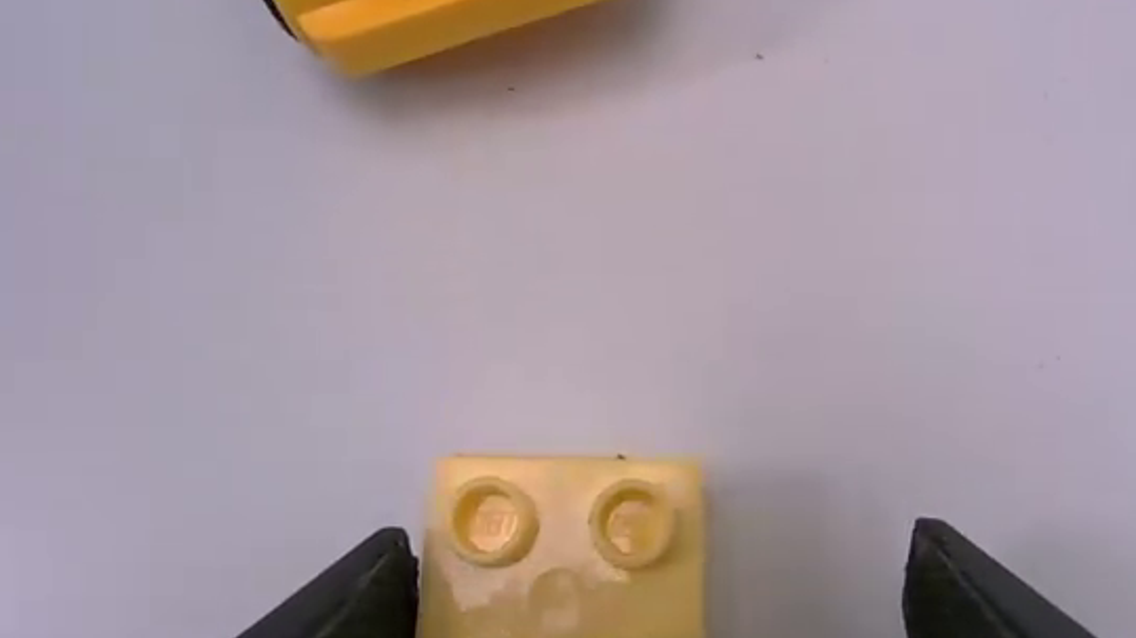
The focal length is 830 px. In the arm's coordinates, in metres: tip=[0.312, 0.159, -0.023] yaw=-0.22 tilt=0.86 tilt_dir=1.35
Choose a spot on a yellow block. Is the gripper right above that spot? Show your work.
Yellow block: at (559, 628)
Going straight down, the gripper lands at: (664, 571)
Gap right in the image ≈ -0.011 m
Gap up in the image ≈ -0.006 m
Image right, in the arm's axes = (cos(yaw), sin(yaw)) = (cos(-0.22), sin(-0.22)) = (0.976, -0.218)
Image up, in the arm's axes = (-sin(yaw), cos(yaw)) = (0.218, 0.976)
Move = gap right * image right + gap up * image up = -0.011 * (0.976, -0.218) + (-0.006) * (0.218, 0.976) = (-0.012, -0.003) m
Target = tip + move = (0.312, 0.159) + (-0.012, -0.003) = (0.300, 0.156) m
Distance to move = sqrt((-0.012)^2 + (-0.003)^2) = 0.012 m
Lined up (within 0.02 m)? 0.012 < 0.02, so yes
